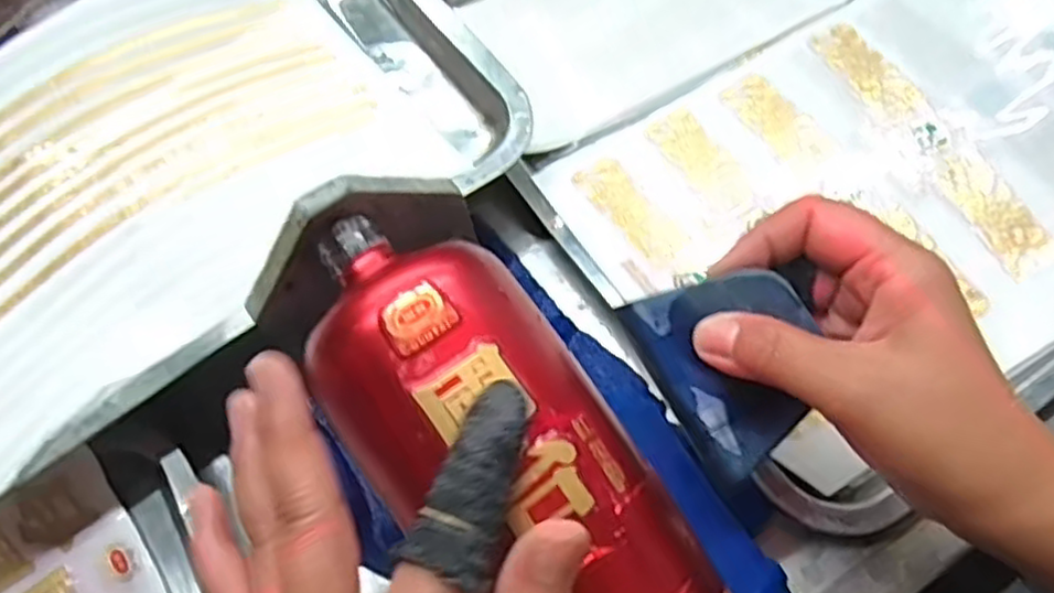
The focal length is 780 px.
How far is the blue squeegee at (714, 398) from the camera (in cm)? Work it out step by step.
Opposite edges: (640, 299), (746, 479)
Physical span ≈ 7.6 cm
Span in pixels = sqrt((746 - 640)^2 + (479 - 299)^2) = 209 px
Distance from the camera = focal length * physical span / span in pixels = 780 * 7.6 / 209 = 28.4 cm
